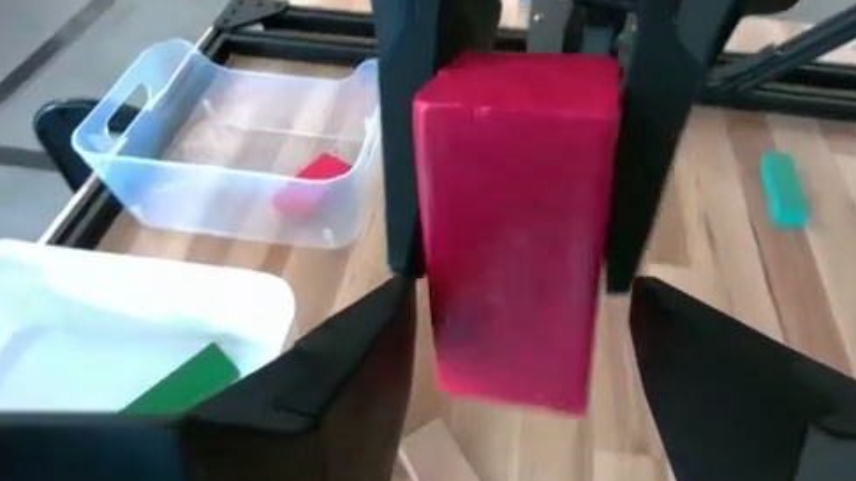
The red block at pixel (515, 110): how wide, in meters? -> 0.03 meters
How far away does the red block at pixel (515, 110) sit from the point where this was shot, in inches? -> 3 inches
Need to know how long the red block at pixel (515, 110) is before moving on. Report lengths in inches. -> 3 inches
